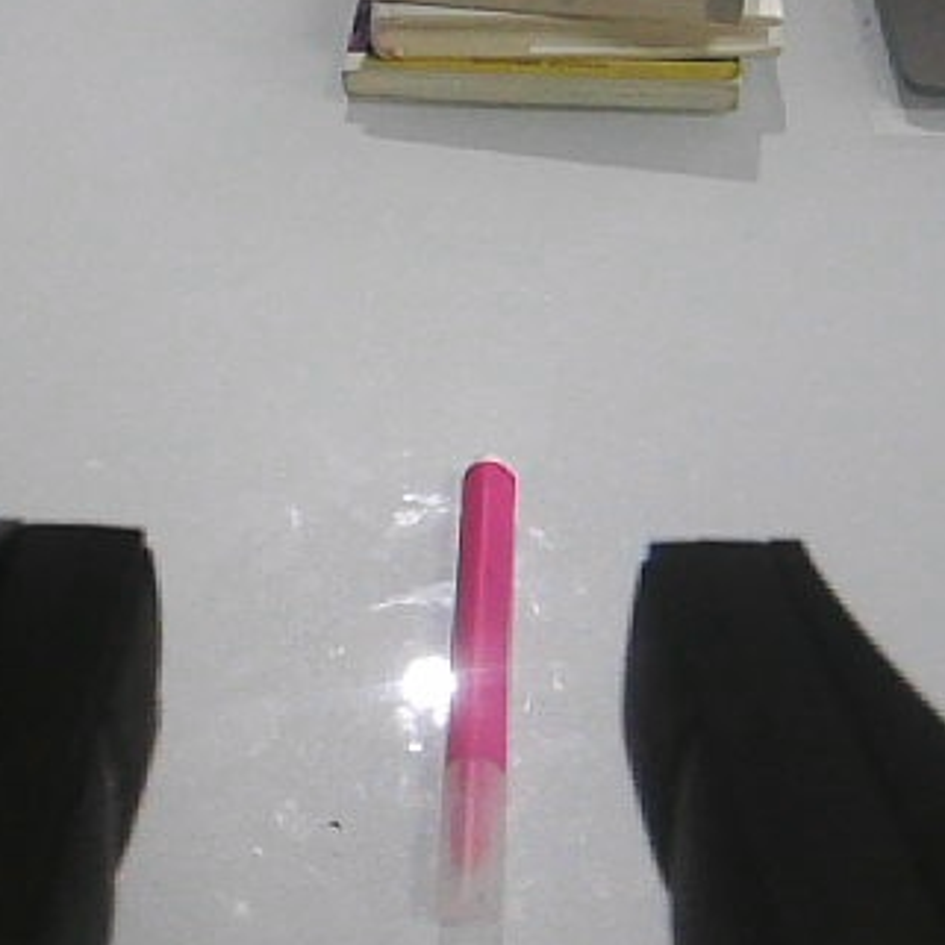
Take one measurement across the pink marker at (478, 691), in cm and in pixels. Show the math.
Physical span: about 12.4 cm
Endpoints: (470, 920), (488, 461)
Apparent span = sqrt((488 - 470)^2 + (920 - 461)^2) = 459 px
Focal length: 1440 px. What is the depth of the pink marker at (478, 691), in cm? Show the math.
Distance = focal length * physical span / apparent span = 1440 * 12.4 / 459 = 38.9 cm
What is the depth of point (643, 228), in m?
0.514
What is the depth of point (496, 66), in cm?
55.9
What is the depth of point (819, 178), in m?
0.529
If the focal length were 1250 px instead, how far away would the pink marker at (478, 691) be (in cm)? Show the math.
Distance = focal length * physical span / apparent span = 1250 * 12.4 / 459 = 33.8 cm
